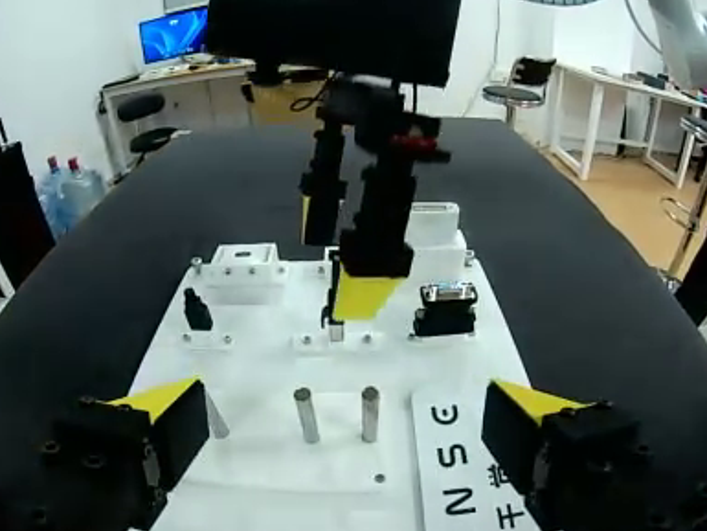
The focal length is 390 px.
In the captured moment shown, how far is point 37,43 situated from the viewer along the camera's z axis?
54.59 inches

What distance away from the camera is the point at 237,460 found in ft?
0.593

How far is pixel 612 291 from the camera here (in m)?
0.285

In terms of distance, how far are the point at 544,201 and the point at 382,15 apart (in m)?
0.365

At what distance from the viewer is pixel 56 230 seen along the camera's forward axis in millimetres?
1545

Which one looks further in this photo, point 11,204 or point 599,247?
point 11,204

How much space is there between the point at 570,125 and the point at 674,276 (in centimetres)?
167.6

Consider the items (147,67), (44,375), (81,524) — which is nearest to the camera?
(81,524)

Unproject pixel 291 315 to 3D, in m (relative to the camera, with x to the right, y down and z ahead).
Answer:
(-0.045, 0.036, 0.277)

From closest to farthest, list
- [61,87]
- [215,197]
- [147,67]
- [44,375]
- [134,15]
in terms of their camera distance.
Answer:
[44,375] < [215,197] < [61,87] < [134,15] < [147,67]

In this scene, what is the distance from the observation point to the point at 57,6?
1.438 metres

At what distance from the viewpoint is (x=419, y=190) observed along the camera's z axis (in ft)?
1.489

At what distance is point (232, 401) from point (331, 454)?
6.9cm

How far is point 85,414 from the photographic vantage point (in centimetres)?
6.6

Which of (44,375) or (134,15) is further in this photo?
(134,15)

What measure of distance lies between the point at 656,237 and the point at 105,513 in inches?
92.10

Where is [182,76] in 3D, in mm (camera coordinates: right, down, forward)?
(-1105, -1214, 2113)

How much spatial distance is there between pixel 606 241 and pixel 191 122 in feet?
10.224

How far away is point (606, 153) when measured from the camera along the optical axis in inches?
102.38

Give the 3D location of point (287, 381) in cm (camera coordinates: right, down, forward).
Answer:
(-4.0, 7.2, 22.9)

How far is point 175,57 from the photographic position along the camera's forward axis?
2.423 m

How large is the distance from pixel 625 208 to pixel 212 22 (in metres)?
2.481

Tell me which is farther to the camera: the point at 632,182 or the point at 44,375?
the point at 632,182
